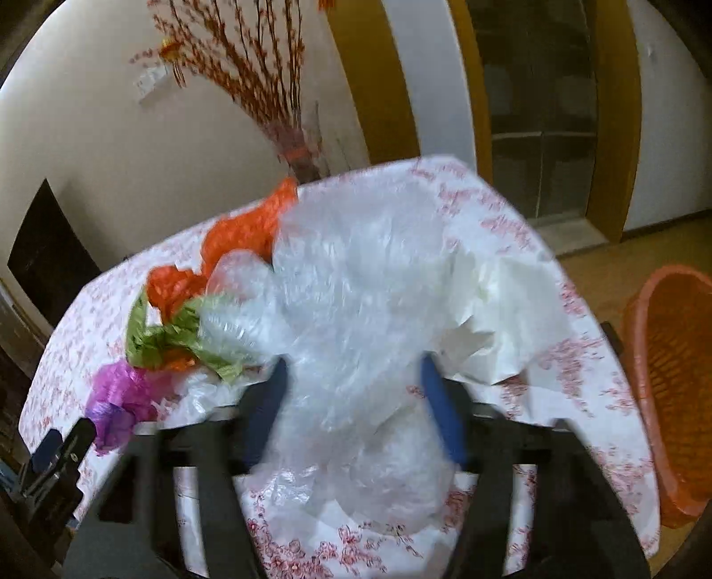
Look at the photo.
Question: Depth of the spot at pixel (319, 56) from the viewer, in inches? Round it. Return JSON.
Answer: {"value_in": 22}

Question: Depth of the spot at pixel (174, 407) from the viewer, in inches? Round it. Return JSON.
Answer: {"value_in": 8}

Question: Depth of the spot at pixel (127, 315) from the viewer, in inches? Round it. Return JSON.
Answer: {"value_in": 13}

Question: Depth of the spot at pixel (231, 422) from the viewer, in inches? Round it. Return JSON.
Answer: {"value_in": 3}

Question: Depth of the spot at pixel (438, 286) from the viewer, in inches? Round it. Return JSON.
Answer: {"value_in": 5}

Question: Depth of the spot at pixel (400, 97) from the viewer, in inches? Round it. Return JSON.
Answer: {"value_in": 26}

